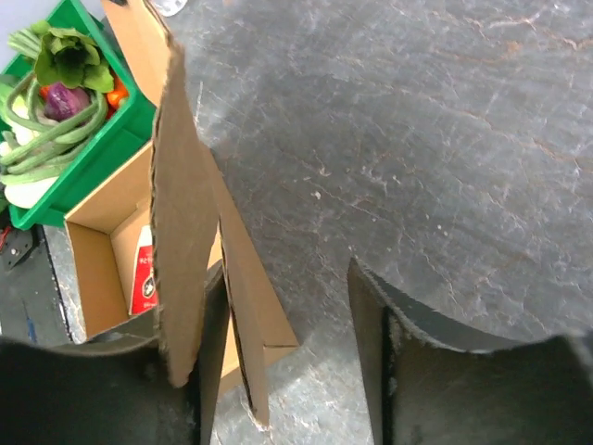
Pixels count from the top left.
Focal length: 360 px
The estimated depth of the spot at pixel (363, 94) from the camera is 36.7 cm.
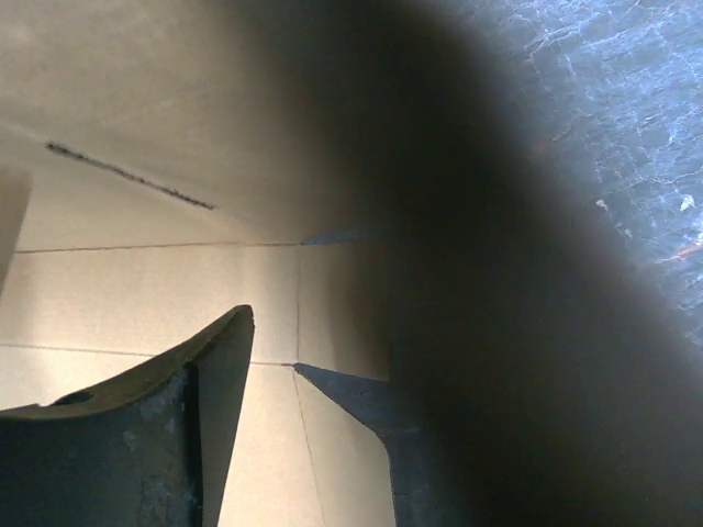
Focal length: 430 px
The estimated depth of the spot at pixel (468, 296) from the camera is 29.6 cm.
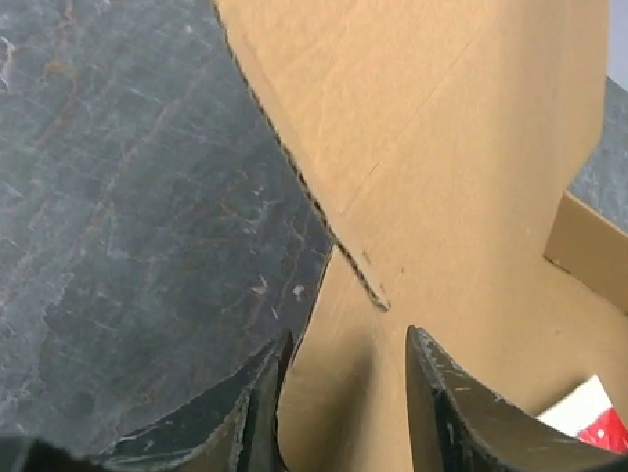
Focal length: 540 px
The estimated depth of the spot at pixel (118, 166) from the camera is 34.9 cm.
